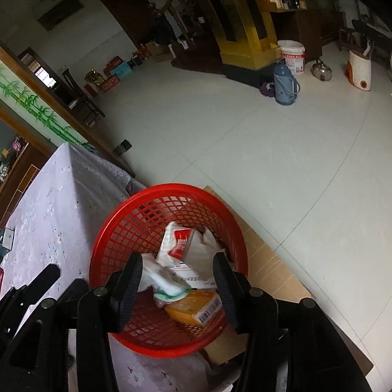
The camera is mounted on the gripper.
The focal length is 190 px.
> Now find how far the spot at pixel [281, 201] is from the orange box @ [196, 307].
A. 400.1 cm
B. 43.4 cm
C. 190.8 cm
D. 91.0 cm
D
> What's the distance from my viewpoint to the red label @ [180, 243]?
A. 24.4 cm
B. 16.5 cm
A
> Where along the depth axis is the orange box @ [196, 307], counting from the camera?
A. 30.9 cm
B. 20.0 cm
B
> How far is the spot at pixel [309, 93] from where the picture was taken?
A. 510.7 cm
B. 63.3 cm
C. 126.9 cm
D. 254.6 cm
C
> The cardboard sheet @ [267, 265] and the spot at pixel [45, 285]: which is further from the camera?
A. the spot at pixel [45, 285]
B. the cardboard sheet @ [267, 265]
B
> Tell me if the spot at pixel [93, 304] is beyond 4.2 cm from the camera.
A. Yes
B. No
A
